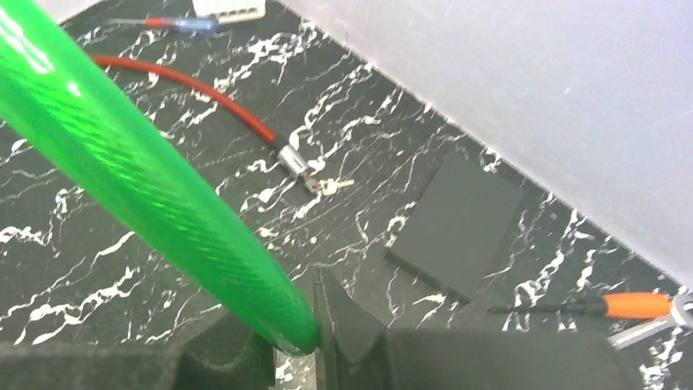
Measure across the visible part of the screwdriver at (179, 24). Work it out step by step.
Actual size ≈ 13.9 cm
Edge pixels: (125, 24), (218, 24)
Size in the image = 218 − 125 = 93 px
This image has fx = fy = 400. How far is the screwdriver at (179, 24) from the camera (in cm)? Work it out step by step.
Distance = focal length × actual size ÷ size in the image = 400 × 13.9 ÷ 93 = 59.8 cm
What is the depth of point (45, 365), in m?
0.03
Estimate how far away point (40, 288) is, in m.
0.42
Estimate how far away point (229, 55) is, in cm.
57.1
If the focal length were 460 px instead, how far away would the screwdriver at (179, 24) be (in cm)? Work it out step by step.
Distance = focal length × actual size ÷ size in the image = 460 × 13.9 ÷ 93 = 68.8 cm
